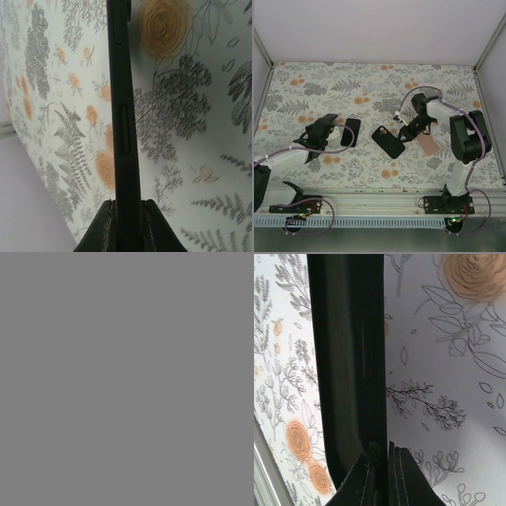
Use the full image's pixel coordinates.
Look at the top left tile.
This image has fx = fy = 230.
fingertip-to-phone at (x=124, y=107) distance = 4.3 centimeters
